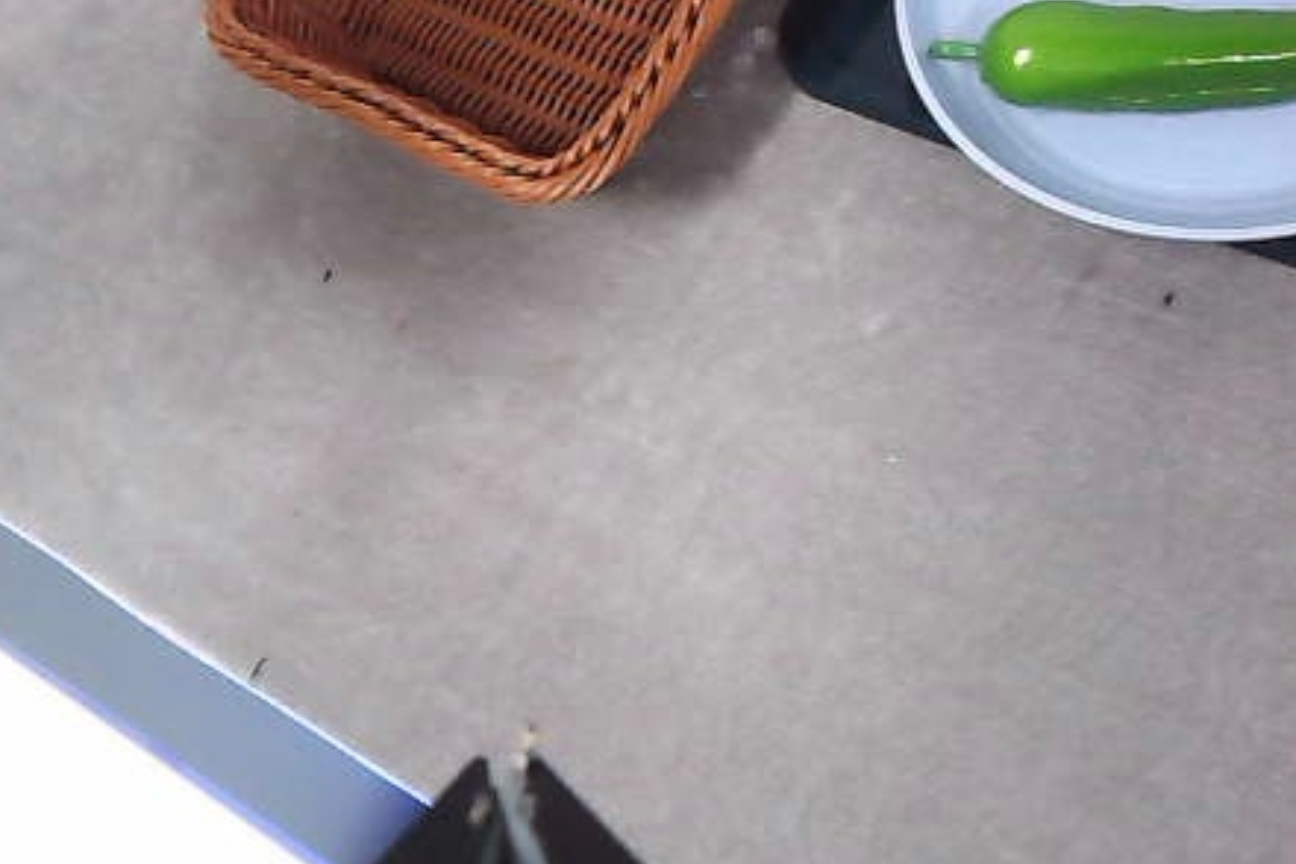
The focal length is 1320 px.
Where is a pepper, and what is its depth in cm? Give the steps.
Location: (1047, 54)
Edge pixels: (1175, 8), (1178, 108)
Apparent span = √((1178 − 1175)² + (108 − 8)²) = 100 px
True span ≈ 2.9 cm
Depth = focal length × true span / apparent span = 1320 × 2.9 / 100 = 38.3 cm
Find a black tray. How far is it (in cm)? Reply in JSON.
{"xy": [839, 19], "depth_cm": 47.1}
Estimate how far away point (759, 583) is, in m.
0.433
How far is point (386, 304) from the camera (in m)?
0.516
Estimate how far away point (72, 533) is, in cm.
54.0
